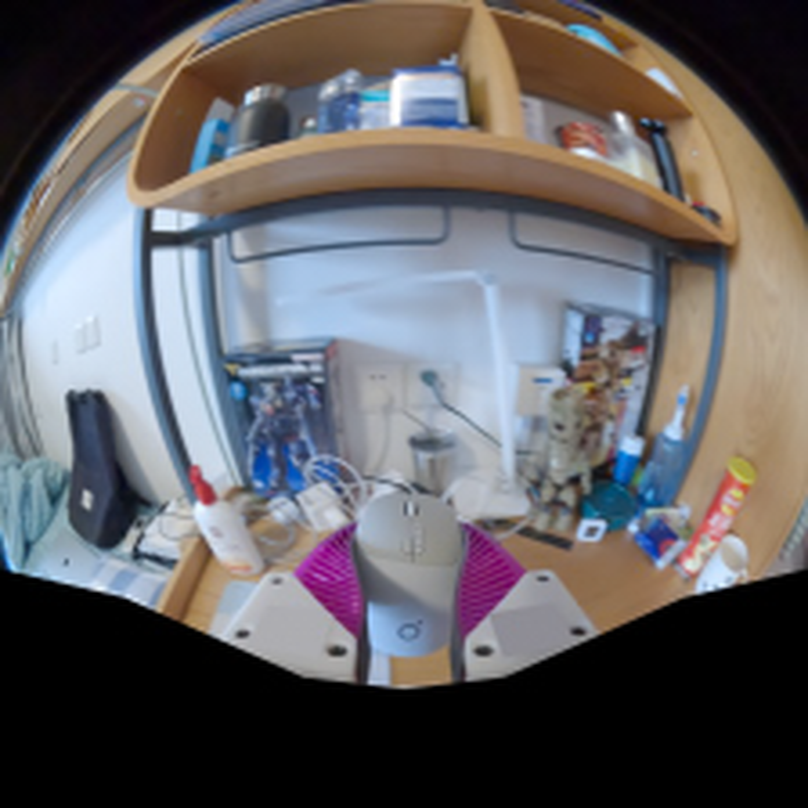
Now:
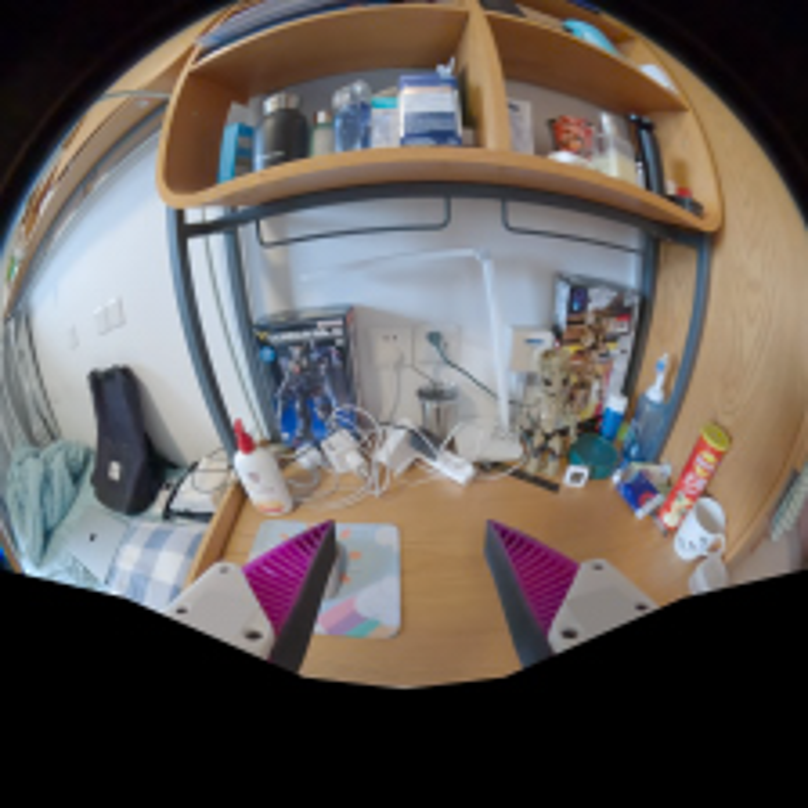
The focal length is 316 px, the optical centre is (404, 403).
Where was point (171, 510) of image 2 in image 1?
[139, 551]
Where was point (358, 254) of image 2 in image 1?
[344, 279]
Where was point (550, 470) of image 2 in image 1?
[561, 526]
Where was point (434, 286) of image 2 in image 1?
[429, 317]
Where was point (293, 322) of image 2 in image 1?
[267, 355]
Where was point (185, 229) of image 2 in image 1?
[151, 237]
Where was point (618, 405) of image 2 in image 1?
[633, 448]
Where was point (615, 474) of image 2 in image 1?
[631, 523]
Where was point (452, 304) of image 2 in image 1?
[450, 339]
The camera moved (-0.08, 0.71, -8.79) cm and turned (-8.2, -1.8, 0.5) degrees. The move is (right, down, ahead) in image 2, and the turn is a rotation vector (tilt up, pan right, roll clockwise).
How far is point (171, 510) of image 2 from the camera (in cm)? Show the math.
Same point in image 1: (139, 551)
Lens distortion: too large to triangulate
Depth ≈ 64.8 cm
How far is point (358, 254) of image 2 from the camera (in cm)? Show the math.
Same point in image 1: (344, 279)
Lens distortion: too large to triangulate
Depth ≈ 55.2 cm
